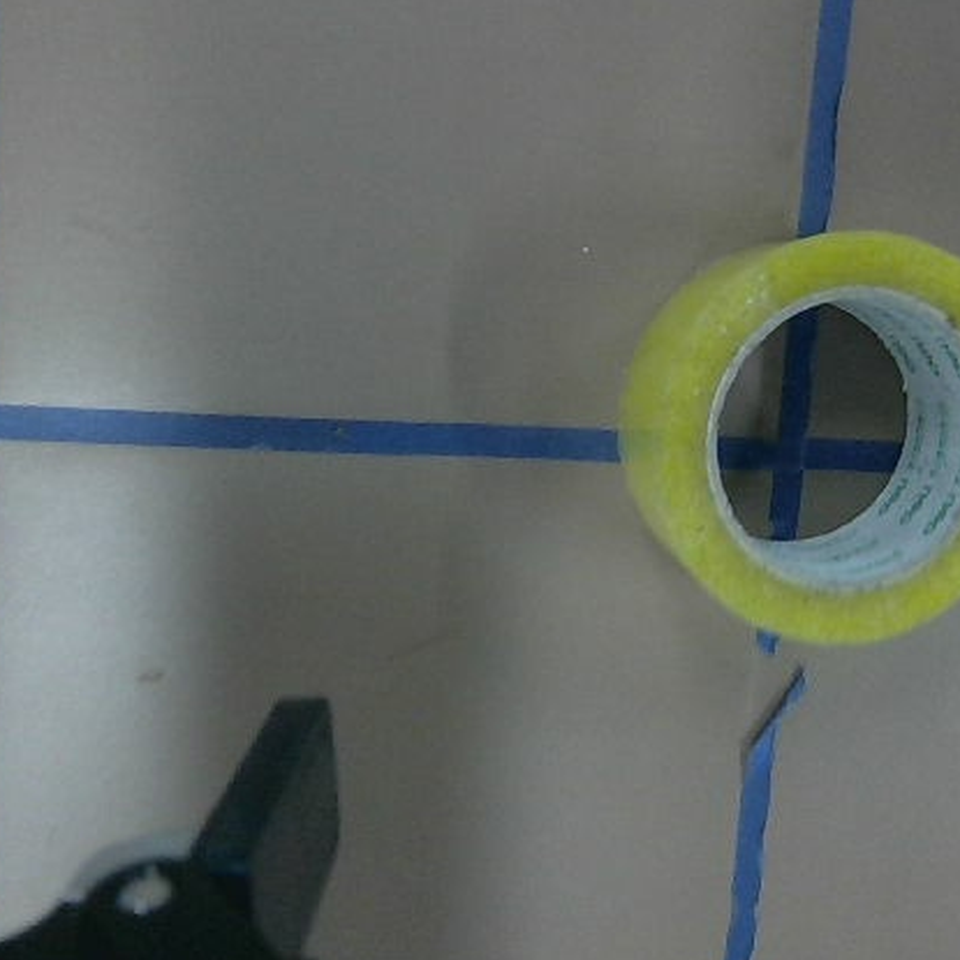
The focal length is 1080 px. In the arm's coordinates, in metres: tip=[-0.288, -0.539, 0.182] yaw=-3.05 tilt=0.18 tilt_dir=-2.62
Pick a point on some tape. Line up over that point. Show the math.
Tape: at (870, 579)
Spot straight below the gripper: (536, 518)
Offset right in the image ≈ 0.089 m
Offset up in the image ≈ -0.013 m
Image right, in the arm's axes = (cos(yaw), sin(yaw)) = (cos(-3.05), sin(-3.05)) = (-0.996, -0.091)
Image up, in the arm's axes = (-sin(yaw), cos(yaw)) = (0.091, -0.996)
Move = offset right × image right + offset up × image up = 0.089 × (-0.996, -0.091) + (-0.013) × (0.091, -0.996) = (-0.090, 0.005) m
Target = tip + move = (-0.288, -0.539) + (-0.090, 0.005) = (-0.378, -0.534) m
Distance to move = √((-0.090)² + 0.005²) = 0.090 m
Lined up to begin with (within 0.02 m)? 0.090 ≥ 0.02, so no
